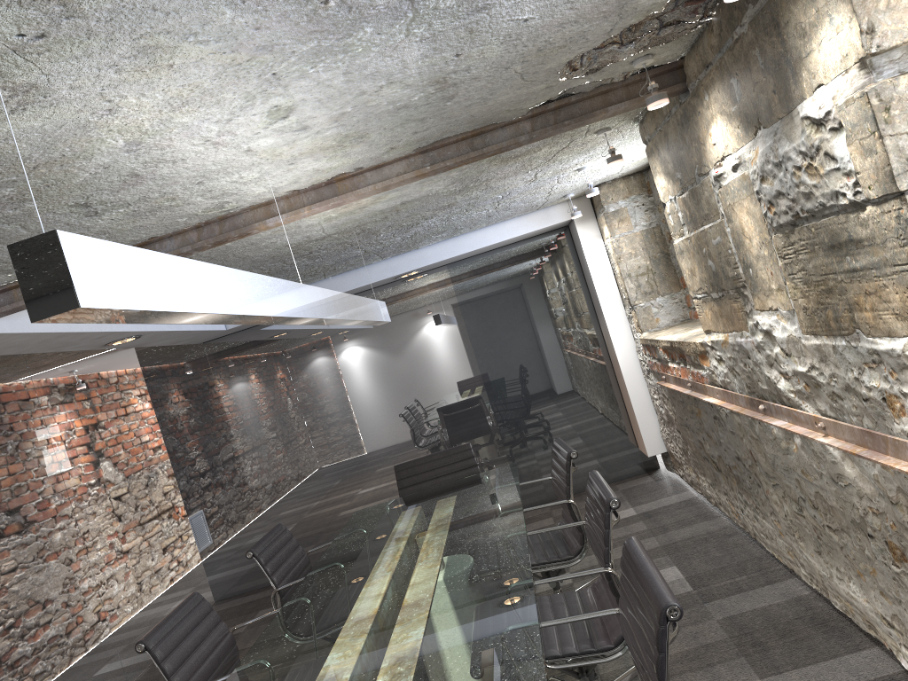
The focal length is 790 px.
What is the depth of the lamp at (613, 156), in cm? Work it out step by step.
Edges: (602, 128), (618, 169)
Physical span ≈ 20.8 cm
Apparent span = sqrt((618 - 602)^2 + (169 - 128)^2) = 44 px
Depth = focal length * physical span / apparent span = 790 * 20.8 / 44 = 373.5 cm
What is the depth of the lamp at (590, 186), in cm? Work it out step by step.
Edges: (583, 165), (593, 196)
Physical span ≈ 18.7 cm
Apparent span = sqrt((593 - 583)^2 + (196 - 165)^2) = 33 px
Depth = focal length * physical span / apparent span = 790 * 18.7 / 33 = 447.7 cm
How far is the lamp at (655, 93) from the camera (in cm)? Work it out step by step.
Edges: (639, 57), (659, 108)
Physical span ≈ 18.8 cm
Apparent span = sqrt((659 - 639)^2 + (108 - 57)^2) = 55 px
Depth = focal length * physical span / apparent span = 790 * 18.8 / 55 = 270.0 cm
